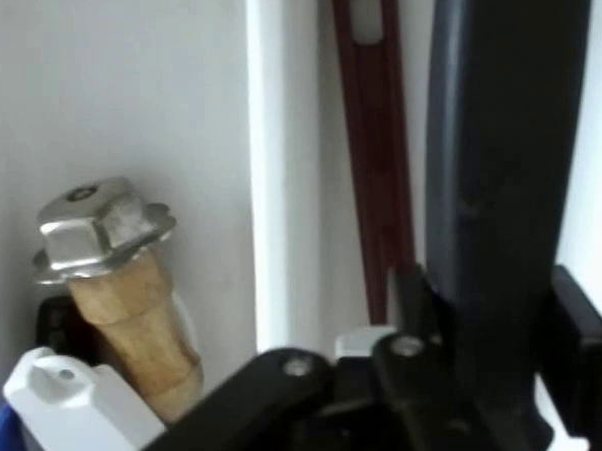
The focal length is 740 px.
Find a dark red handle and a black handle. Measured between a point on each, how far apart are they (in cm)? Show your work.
Dark red handle: pixel (380, 134), depth ≈ 23.2 cm
Black handle: pixel (513, 92), depth ≈ 13.6 cm
Gap in the image plane ≈ 2.0 cm
Depth gap = 23.2 − 13.6 = 9.6 cm
Total distance = √(gap in the image plane² + depth gap²) = √(2.0² + 9.6²) = 9.8 cm
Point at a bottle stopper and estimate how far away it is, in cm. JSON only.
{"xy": [123, 285], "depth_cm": 21.8}
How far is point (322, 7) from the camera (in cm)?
22.0
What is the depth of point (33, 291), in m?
0.246
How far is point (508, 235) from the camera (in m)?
0.147
